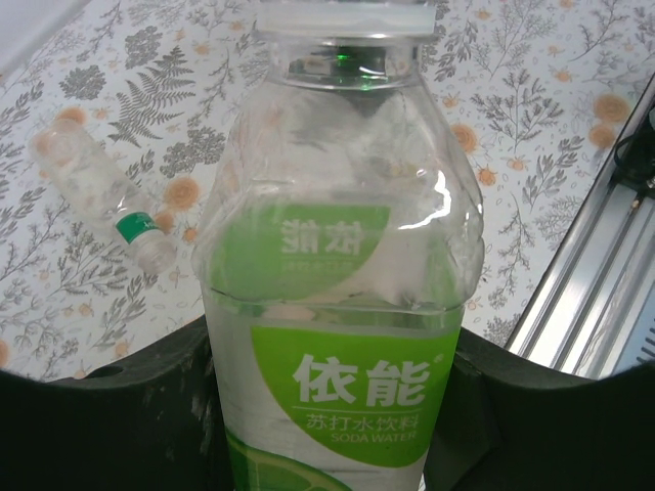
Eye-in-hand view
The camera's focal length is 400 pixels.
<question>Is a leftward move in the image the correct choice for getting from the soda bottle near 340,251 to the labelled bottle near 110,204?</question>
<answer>yes</answer>
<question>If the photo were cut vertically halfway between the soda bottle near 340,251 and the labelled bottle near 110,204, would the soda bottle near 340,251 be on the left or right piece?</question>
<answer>right</answer>
